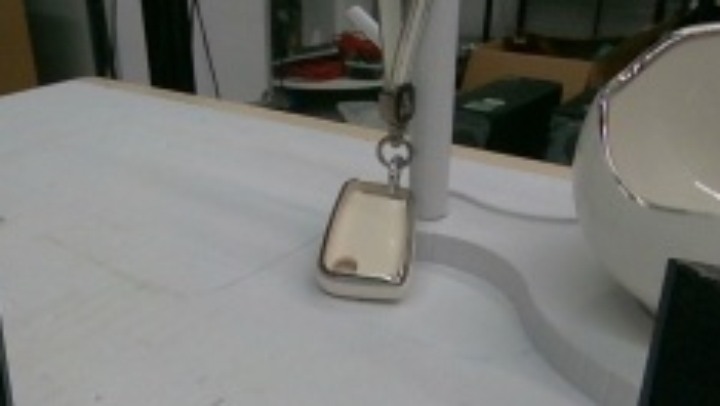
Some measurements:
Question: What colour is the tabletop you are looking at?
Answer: The tabletop is white.

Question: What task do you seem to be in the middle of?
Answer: Handling a key fob on a strap

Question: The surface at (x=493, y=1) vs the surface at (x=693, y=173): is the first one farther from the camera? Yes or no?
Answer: Yes

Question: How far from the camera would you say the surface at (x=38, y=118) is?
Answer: 22.7 inches

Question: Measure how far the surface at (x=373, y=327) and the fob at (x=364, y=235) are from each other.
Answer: 2.2 inches

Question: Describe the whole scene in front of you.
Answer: A key fob in a shiny-edged case hangs from a strap beside an upright post, over a white table. A glossy, rounded bowl-like object is on the right, and dark gripper parts show at the edges. Behind the table is a cluttered area with a cardboard box, dark equipment and some red items.

